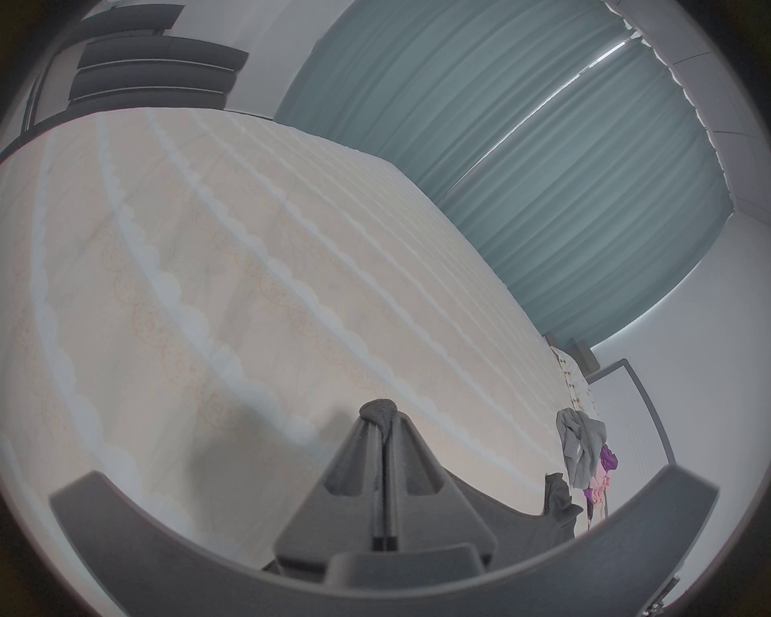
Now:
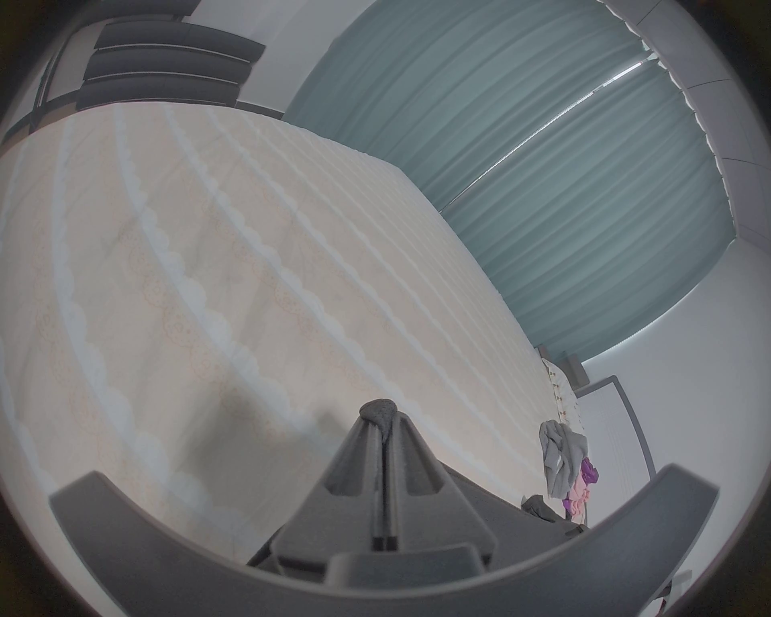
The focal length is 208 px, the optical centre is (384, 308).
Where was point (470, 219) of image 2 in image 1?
[468, 210]
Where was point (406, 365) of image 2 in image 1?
[415, 359]
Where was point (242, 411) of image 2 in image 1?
[224, 420]
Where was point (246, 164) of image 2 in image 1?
[231, 158]
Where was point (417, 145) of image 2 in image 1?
[408, 140]
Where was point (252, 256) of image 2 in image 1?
[235, 246]
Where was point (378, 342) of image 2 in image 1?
[382, 334]
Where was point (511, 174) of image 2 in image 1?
[506, 162]
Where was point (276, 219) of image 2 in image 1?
[263, 209]
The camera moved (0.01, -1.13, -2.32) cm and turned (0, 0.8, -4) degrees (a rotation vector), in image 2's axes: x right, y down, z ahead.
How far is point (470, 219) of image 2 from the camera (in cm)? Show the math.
In image 1: (468, 210)
Lens distortion: too large to triangulate
Depth by eye: about 129.4 cm
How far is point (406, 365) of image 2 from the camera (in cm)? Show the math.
In image 1: (415, 359)
Lens distortion: small
Without the rotation = (415, 359) rotated by (0, -0.8, 4) degrees = (408, 361)
Disparity in y = 361 - 365 = -4 px, too small to triangulate
Depth by eye: about 22.7 cm
